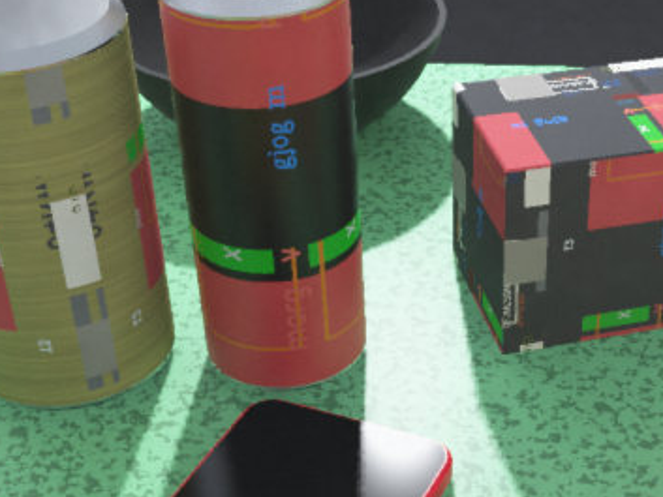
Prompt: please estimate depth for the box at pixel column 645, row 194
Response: Close to 42.7 centimeters.

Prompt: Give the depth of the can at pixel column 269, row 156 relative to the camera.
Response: Roughly 39.1 centimeters.

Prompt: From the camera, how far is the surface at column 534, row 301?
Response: Somewhere near 44.1 centimeters.

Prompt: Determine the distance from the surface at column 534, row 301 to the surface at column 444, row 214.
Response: Close to 9.6 centimeters.

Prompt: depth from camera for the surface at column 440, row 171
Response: The surface at column 440, row 171 sits about 55.8 centimeters away.

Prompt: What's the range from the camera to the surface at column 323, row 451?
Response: Around 40.3 centimeters.

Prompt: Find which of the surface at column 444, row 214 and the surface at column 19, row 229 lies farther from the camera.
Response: The surface at column 444, row 214 is more distant.

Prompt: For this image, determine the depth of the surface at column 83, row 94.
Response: About 38.7 centimeters from the camera.

